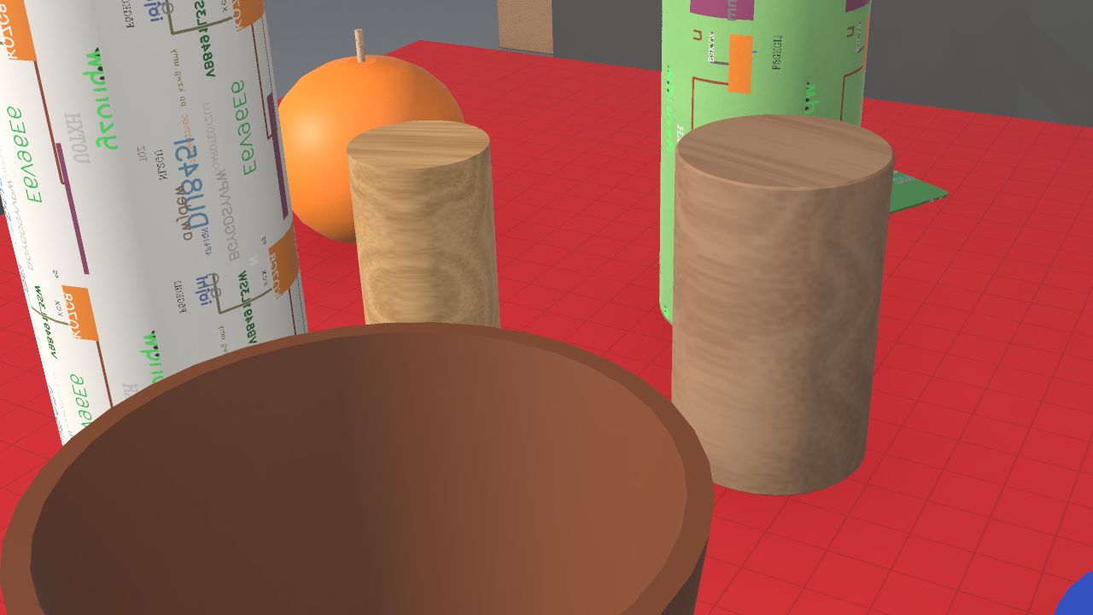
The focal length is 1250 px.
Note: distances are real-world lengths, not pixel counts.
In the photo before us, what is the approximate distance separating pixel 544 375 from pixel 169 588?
0.06 metres

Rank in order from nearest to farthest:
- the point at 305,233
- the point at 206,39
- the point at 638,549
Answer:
the point at 638,549 → the point at 206,39 → the point at 305,233

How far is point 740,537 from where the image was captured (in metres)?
0.28

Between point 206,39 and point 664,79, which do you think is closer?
point 206,39

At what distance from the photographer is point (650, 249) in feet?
1.35

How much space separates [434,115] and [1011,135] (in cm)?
24.3

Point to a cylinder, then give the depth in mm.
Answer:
[779,295], 264 mm

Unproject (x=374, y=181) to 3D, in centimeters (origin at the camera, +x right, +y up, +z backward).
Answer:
(-3.4, 2.5, -24.6)

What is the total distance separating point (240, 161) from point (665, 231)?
14.9 centimetres

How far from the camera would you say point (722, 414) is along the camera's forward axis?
28.3 cm

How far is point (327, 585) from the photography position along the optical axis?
0.601 ft

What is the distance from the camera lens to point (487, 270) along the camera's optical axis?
26.1cm

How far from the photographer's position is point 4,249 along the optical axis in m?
0.43

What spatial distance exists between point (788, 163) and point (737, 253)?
0.87 inches

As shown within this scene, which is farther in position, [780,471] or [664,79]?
[664,79]

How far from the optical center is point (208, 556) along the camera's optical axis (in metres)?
0.17

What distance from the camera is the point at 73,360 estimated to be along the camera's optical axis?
0.23m

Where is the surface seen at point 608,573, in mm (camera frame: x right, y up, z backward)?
(8, -36, -168)
